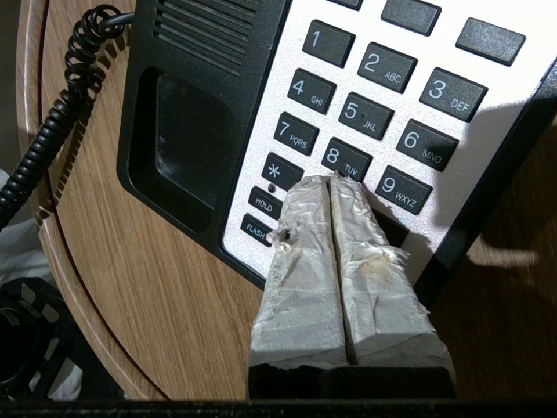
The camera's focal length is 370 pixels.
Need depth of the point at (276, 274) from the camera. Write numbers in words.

Three inches.

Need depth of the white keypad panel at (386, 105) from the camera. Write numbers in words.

Four inches.

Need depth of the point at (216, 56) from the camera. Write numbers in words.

Five inches.

